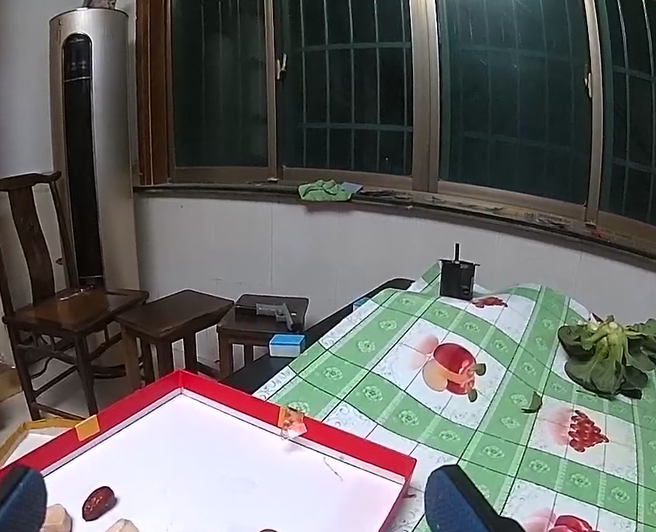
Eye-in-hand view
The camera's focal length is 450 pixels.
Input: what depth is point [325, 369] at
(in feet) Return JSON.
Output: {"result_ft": 1.6}
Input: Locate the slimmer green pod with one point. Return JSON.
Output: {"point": null}
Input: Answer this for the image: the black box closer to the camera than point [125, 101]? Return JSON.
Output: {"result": true}
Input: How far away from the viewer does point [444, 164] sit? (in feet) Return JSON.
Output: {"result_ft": 5.1}
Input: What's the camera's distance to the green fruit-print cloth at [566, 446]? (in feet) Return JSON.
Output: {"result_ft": 1.3}
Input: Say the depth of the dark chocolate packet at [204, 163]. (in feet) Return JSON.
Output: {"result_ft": null}
